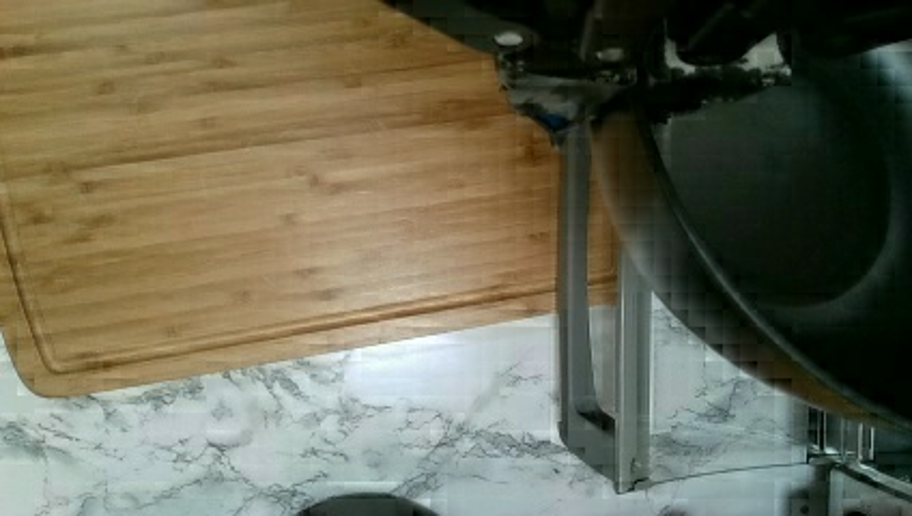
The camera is 0.445 metres above the countertop.
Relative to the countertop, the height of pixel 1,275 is 0.015 metres.
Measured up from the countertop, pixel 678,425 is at 0.000 metres.
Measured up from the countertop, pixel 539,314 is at 0.015 metres.
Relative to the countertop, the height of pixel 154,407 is 0.000 metres.
